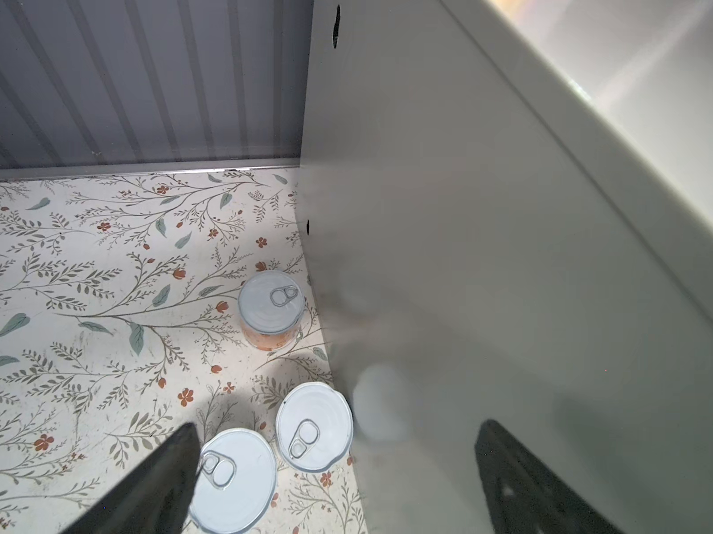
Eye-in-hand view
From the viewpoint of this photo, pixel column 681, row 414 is 0.068 metres away.
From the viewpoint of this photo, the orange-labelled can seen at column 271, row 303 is 0.337 metres away.
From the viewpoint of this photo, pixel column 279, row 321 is 0.330 metres away.
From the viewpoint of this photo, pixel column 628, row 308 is 0.074 metres away.
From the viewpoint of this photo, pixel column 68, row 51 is 0.344 metres away.
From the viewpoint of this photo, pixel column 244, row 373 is 0.350 metres away.
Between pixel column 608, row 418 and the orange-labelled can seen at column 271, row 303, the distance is 0.303 metres.
